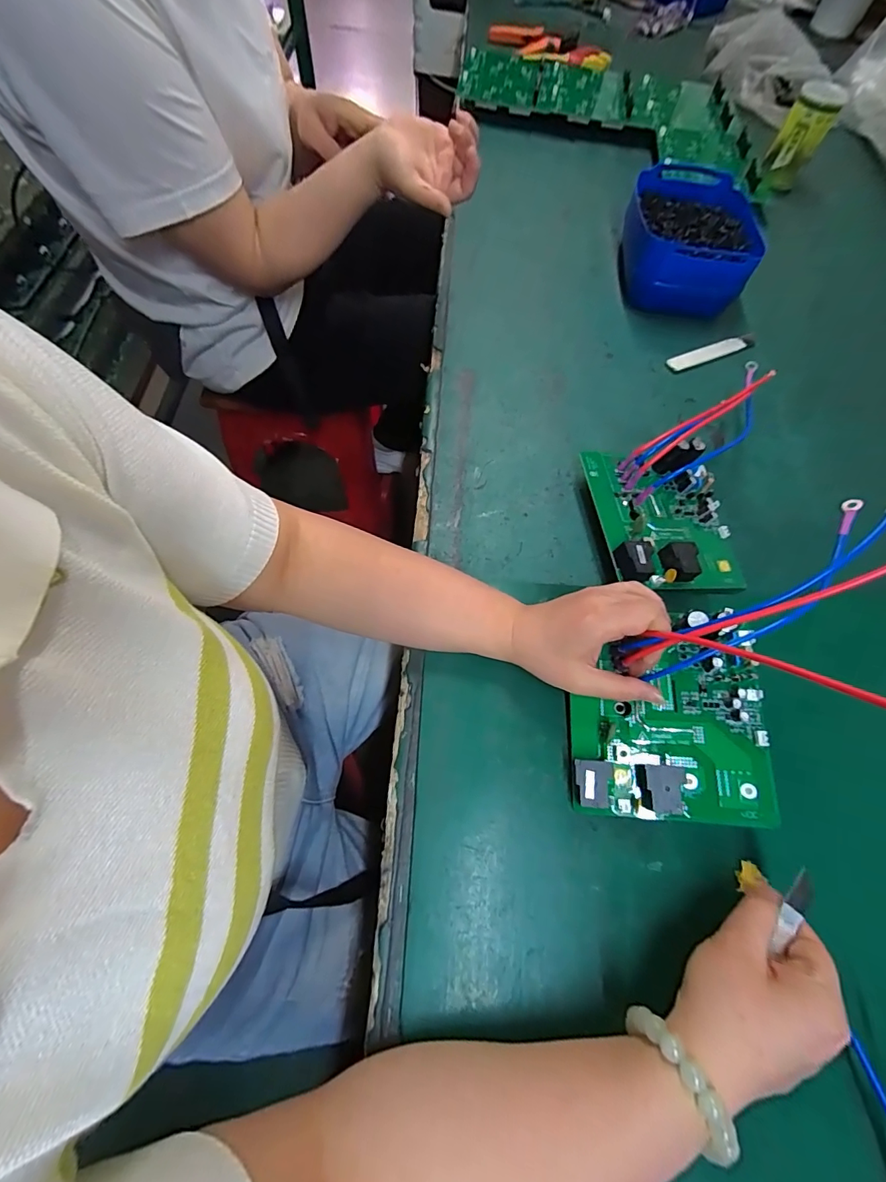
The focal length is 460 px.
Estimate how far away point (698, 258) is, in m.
0.582
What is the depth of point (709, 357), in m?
0.576
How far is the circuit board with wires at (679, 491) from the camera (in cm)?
46.6
